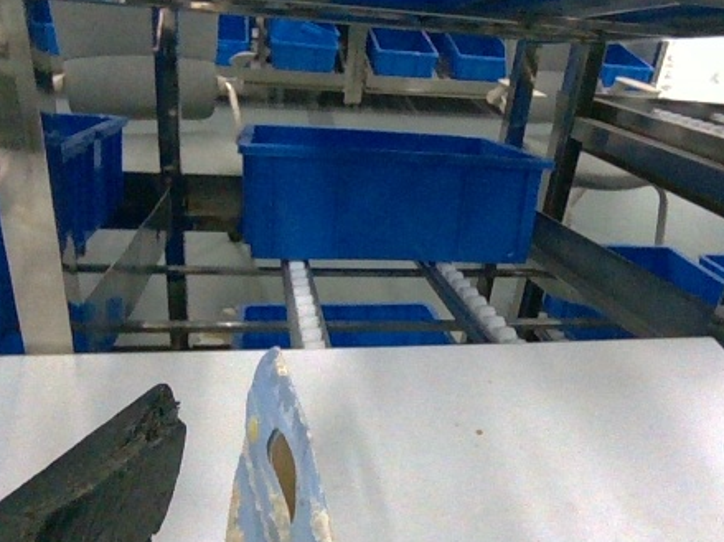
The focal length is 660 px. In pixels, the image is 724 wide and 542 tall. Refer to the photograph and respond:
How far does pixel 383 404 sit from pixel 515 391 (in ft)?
0.380

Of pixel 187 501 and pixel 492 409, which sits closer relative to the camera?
pixel 187 501

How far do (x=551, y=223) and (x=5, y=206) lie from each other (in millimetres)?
867

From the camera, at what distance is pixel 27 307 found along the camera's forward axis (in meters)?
0.527

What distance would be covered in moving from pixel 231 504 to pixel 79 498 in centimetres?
30.4

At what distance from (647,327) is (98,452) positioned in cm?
85.9

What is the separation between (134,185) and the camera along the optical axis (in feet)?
3.937

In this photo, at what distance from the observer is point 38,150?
47.0 cm

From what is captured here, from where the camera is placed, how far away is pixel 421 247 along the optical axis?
3.371 ft

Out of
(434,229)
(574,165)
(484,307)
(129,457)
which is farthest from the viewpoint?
(574,165)

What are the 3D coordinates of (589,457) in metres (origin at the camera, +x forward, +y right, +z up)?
(0.494, 0.174, -0.142)

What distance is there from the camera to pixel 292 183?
95.8 cm

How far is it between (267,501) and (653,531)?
0.284m

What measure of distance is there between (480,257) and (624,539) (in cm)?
64.9

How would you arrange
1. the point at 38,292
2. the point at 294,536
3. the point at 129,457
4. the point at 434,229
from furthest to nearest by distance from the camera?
1. the point at 434,229
2. the point at 38,292
3. the point at 294,536
4. the point at 129,457

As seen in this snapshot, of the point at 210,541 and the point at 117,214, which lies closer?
the point at 210,541

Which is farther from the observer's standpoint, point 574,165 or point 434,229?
point 574,165

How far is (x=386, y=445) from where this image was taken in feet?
1.606

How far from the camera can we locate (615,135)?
109.3 centimetres

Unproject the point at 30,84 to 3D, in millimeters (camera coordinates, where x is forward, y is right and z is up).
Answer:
(449, -220, 125)

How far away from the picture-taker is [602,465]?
0.489 meters

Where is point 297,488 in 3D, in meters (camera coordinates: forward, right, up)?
(0.265, -0.025, -0.086)

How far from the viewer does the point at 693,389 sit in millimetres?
580
